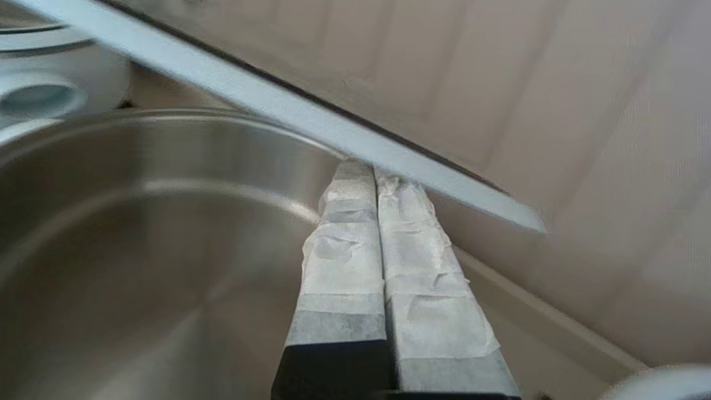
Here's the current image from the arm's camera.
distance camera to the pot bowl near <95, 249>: 35.3cm
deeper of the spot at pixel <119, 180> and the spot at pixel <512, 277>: the spot at pixel <512, 277>
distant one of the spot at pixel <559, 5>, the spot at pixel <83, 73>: the spot at pixel <83, 73>
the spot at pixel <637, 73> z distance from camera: 33.0cm
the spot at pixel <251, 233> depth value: 41.1cm
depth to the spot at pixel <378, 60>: 45.8cm
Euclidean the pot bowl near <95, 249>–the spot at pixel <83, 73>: 23.1cm
